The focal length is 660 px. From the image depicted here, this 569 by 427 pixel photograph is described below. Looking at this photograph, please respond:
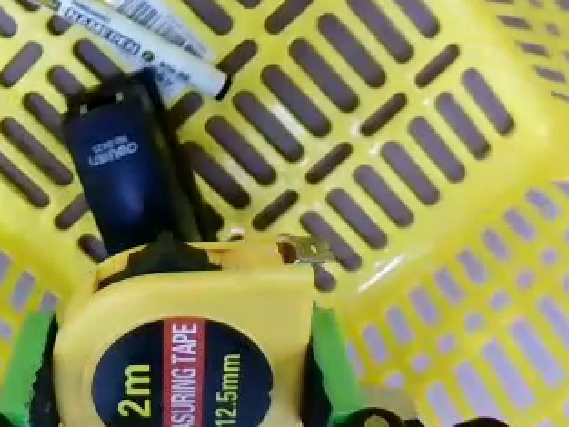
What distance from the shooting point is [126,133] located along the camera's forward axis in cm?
19.8

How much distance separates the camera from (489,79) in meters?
0.248

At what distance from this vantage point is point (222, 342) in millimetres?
124

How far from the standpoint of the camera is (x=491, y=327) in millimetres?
227

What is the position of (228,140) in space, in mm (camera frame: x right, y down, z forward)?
(-21, -27, 243)

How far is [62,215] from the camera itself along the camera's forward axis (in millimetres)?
246

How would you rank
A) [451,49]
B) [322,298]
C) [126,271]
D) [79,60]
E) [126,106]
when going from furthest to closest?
1. [322,298]
2. [451,49]
3. [79,60]
4. [126,106]
5. [126,271]

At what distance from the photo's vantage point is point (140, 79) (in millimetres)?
219

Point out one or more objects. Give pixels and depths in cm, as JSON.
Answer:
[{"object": "tape measure", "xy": [169, 367], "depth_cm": 12.4}, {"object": "basket", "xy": [464, 37], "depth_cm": 23.8}, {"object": "stapler", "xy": [122, 173], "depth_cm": 20.1}]

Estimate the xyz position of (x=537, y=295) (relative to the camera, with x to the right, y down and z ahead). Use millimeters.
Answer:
(90, 30, 223)

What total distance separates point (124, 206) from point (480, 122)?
0.142 m

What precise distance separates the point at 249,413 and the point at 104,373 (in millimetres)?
31

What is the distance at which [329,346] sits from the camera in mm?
129

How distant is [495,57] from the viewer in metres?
0.242

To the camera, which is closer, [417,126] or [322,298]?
[417,126]

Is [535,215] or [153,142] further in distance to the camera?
[535,215]

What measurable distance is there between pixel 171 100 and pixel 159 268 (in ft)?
0.398
